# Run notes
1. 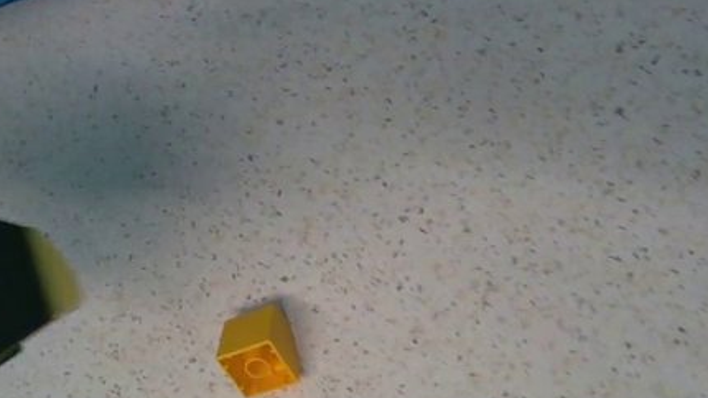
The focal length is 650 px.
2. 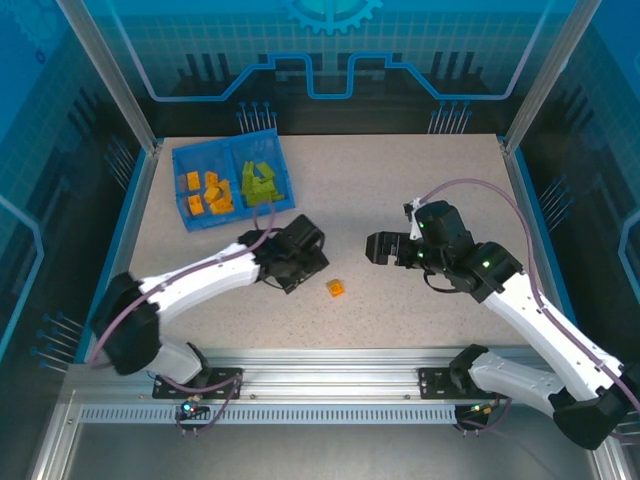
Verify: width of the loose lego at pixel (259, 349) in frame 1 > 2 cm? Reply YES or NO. YES
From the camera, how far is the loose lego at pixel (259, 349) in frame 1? About 32.5 cm
